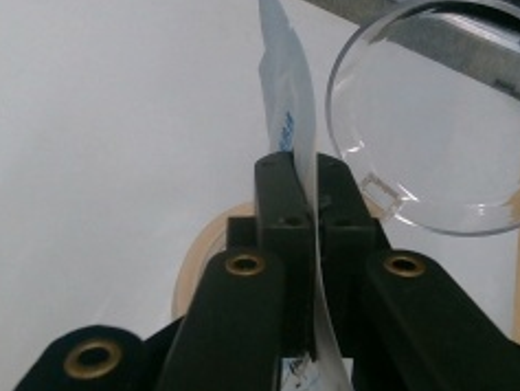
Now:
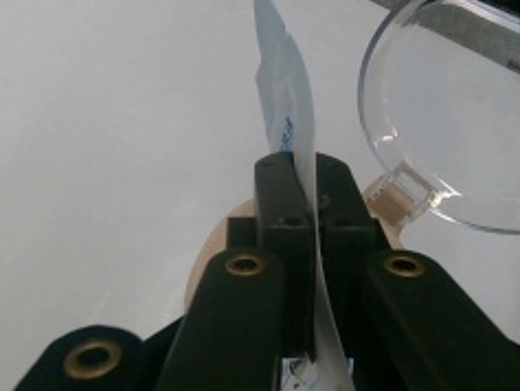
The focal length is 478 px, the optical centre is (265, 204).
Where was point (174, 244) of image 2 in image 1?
[167, 255]
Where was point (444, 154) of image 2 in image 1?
[427, 168]
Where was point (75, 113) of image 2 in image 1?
[76, 134]
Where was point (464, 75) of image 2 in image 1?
[447, 93]
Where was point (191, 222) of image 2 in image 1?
[184, 234]
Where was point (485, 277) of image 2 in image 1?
[469, 285]
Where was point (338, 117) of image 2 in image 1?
[325, 134]
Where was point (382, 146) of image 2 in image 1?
[350, 157]
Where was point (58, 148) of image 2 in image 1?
[59, 166]
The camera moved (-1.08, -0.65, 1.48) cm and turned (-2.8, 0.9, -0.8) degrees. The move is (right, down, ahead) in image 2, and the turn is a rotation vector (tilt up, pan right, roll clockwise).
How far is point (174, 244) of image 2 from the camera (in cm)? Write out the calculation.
Match in image 1: (167, 255)
Lens distortion: small
With the camera's turn undone = (167, 255) rotated by (2.8, -0.9, 0.8) degrees = (159, 230)
Parallax in x = 159 - 174 = -15 px
Pixels from centre = 159 - 265 = -106 px
Depth = (focal length · move right - pixels from centre · move ahead) / parallax = (478 · (-1.08) - (-106) · 1.48) / (-15) = (-516.24 - (-156.88)) / (-15) = -359.36 / (-15) = 24.0 cm
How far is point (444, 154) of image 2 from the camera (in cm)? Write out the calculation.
Match in image 1: (427, 168)
Lens distortion: small
With the camera's turn undone = (427, 168) rotated by (2.8, -0.9, 0.8) degrees = (420, 147)
Parallax in x = 420 - 444 = -24 px
Pixels from centre = 420 - 265 = 155 px
Depth = (focal length · move right - pixels from centre · move ahead) / parallax = (478 · (-1.08) - 155 · 1.48) / (-24) = (-516.24 - 229.4) / (-24) = -745.64 / (-24) = 31.1 cm
